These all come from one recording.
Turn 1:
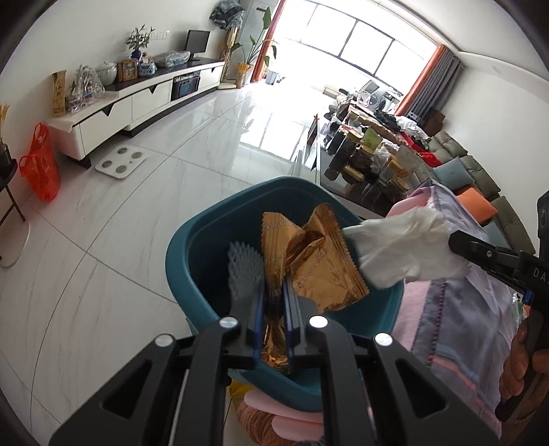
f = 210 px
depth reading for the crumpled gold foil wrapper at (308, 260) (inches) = 5
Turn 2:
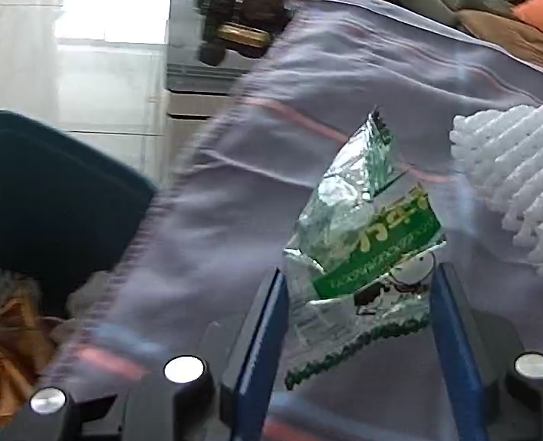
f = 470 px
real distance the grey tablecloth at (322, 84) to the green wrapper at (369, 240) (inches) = 7
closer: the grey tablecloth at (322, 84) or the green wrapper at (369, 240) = green wrapper
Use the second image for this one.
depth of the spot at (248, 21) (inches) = 40
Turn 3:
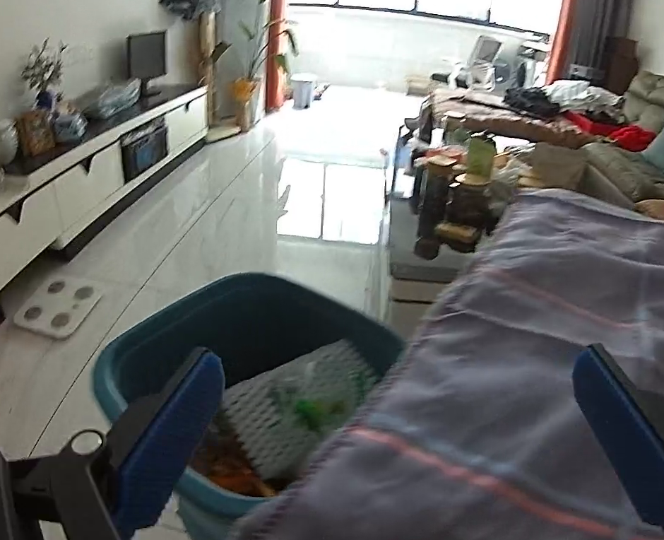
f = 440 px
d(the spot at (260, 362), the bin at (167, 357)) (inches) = 4
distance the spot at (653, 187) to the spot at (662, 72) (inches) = 67
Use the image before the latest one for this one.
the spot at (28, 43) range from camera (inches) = 59
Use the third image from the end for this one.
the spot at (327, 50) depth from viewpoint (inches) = 127
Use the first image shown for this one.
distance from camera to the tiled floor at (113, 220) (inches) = 31
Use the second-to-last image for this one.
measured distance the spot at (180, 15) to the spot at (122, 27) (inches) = 32
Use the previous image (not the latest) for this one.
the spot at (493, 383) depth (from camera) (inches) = 3
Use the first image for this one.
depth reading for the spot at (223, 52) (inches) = 79
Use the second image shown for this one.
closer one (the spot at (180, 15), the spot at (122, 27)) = spot at (180, 15)
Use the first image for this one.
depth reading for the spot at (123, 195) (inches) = 35
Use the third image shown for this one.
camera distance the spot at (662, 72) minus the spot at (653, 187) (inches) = 31
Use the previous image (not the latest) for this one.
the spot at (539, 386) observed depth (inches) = 3
